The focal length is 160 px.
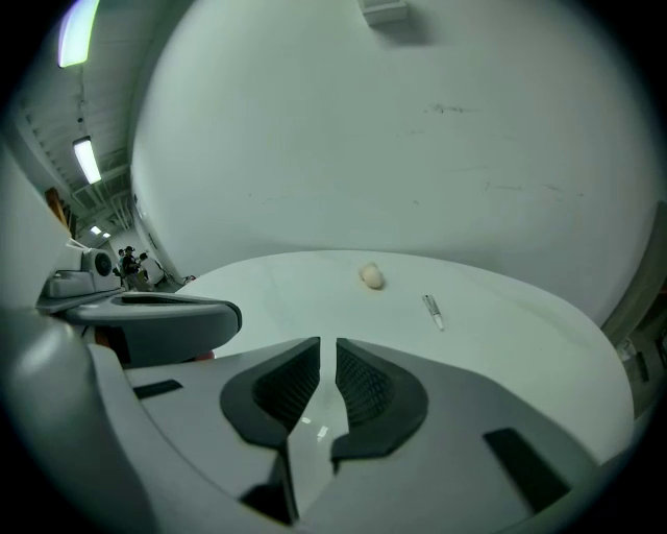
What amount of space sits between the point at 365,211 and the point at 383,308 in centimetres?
22.8

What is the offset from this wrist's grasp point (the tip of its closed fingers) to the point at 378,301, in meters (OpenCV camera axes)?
(0.092, 0.018, 0.166)

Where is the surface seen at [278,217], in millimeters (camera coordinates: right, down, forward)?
(-170, -144, 482)

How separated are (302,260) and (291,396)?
40.2 centimetres

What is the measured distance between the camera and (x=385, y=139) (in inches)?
10.32

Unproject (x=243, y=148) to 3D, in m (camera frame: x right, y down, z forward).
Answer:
(-0.274, -0.354, 0.389)

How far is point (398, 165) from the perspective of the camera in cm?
28.0

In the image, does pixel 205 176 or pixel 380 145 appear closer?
pixel 380 145

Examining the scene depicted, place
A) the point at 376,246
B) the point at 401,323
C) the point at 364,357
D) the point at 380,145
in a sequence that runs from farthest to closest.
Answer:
1. the point at 376,246
2. the point at 380,145
3. the point at 401,323
4. the point at 364,357

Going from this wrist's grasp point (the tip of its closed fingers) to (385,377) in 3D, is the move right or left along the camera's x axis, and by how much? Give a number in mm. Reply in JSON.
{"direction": "right", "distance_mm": 31}

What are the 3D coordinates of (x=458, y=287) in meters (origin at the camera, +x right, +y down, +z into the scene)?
(0.241, 0.048, 0.252)

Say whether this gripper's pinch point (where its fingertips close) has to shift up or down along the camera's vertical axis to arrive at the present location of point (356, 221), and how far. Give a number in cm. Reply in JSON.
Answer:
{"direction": "up", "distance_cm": 15.6}

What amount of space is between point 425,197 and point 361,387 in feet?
1.155

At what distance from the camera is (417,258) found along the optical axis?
13.84 inches

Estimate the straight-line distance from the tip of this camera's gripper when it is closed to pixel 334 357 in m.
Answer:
0.130

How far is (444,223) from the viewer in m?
0.301

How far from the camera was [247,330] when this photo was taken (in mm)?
271

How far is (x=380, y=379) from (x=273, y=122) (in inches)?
20.47

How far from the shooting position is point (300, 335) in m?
0.246

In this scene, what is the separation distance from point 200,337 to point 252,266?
471mm

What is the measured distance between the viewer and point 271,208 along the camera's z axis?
1.553ft

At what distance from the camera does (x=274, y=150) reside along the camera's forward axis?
0.362 meters

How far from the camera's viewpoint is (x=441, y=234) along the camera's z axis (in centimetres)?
31.6

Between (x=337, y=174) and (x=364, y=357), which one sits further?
(x=337, y=174)

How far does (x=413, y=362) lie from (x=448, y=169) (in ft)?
1.143

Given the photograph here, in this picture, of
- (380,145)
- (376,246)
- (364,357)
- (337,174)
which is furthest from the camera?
(376,246)

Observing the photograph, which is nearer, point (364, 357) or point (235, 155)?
point (364, 357)
